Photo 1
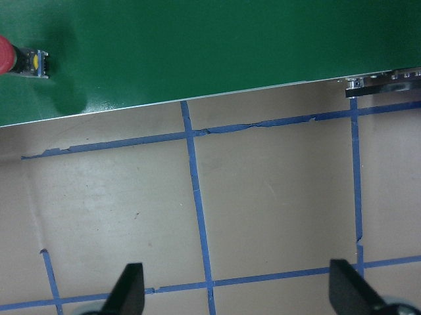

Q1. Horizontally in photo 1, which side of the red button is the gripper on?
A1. right

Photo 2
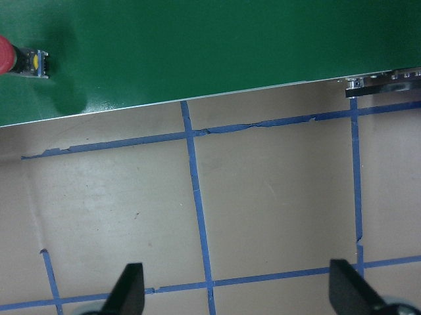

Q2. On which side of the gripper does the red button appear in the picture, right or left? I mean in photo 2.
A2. left

